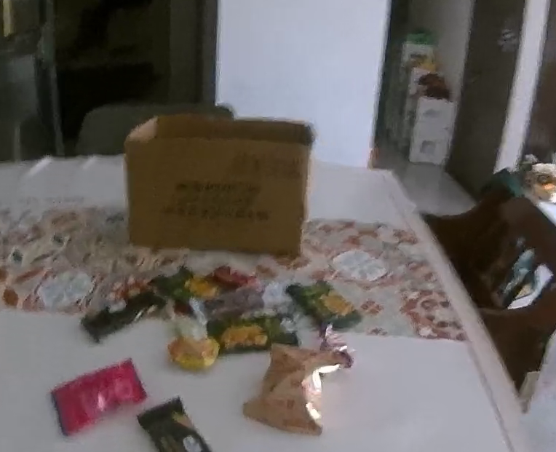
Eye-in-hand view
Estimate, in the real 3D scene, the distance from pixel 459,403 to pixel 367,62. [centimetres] about 148 cm
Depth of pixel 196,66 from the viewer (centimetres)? about 173 cm
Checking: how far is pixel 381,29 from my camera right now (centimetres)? about 154 cm
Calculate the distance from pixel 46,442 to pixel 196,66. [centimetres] about 167 cm
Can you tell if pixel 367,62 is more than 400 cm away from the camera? no
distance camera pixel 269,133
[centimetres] about 66 cm
